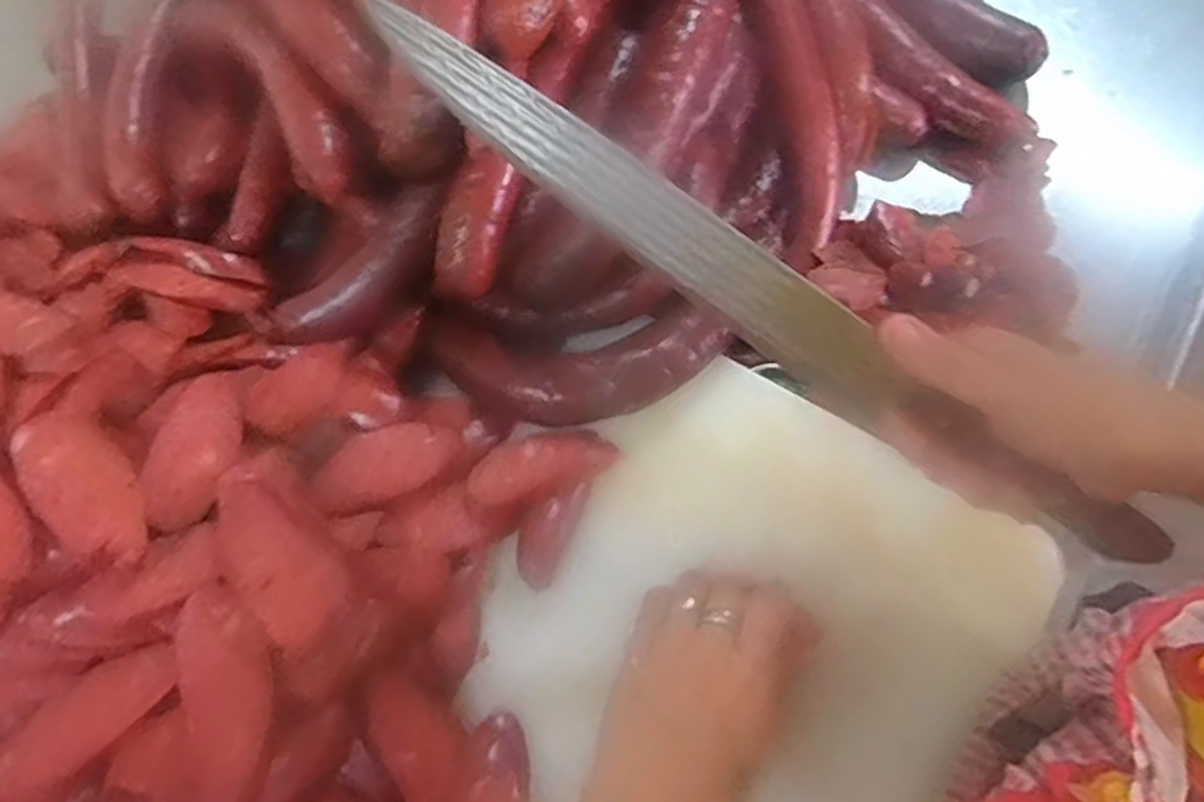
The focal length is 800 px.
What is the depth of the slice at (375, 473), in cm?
45.4
